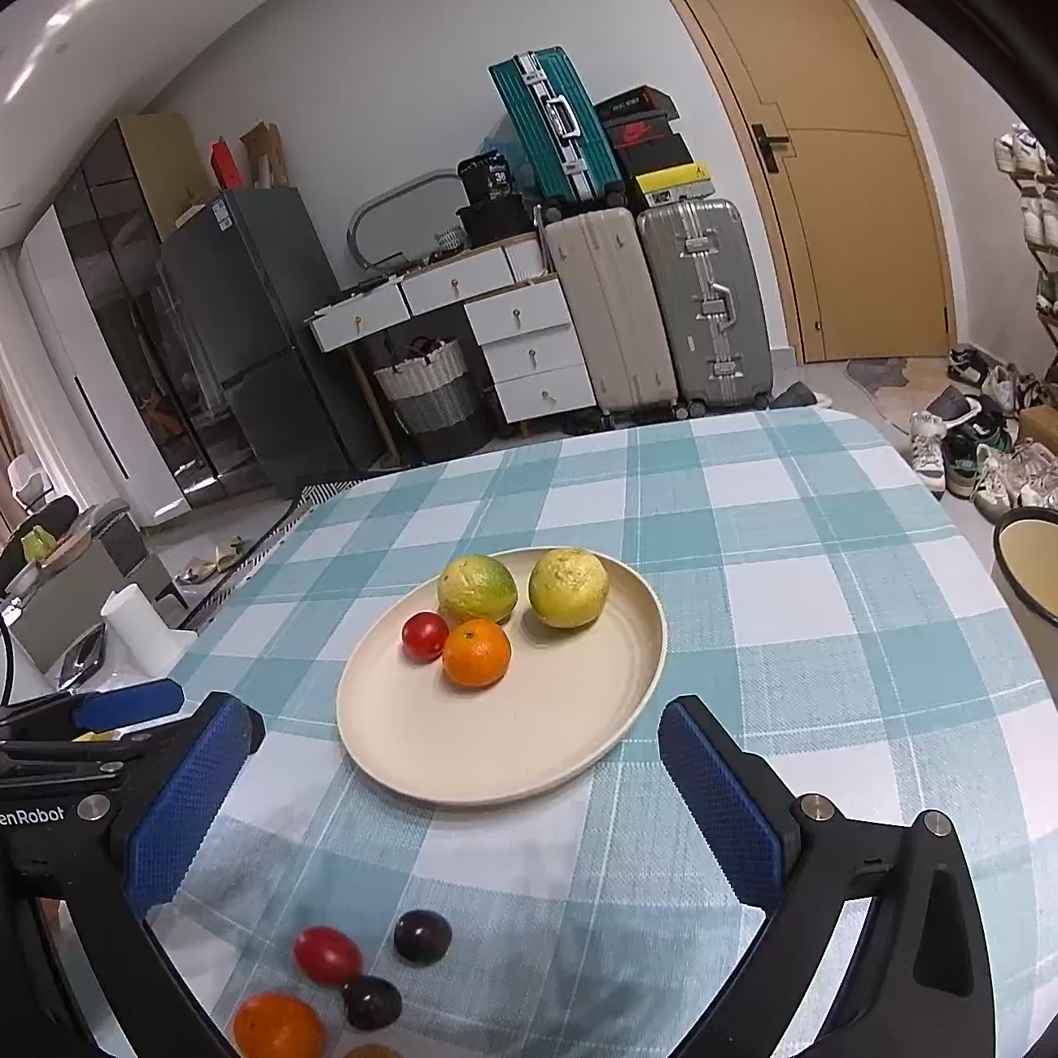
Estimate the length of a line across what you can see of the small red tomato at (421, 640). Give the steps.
Real size ≈ 3.6 cm
Edges: (414, 660), (432, 613)
Size in the image = √((432 − 414)² + (660 − 613)²) = 50 px
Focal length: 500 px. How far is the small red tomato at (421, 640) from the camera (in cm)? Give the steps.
Distance from the camera = focal length × real size ÷ size in the image = 500 × 3.6 ÷ 50 = 36.0 cm
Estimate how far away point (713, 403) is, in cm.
171.9
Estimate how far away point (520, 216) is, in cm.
154.9
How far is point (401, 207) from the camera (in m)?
1.934
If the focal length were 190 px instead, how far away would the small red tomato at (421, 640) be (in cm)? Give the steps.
Distance from the camera = focal length × real size ÷ size in the image = 190 × 3.6 ÷ 50 = 13.7 cm
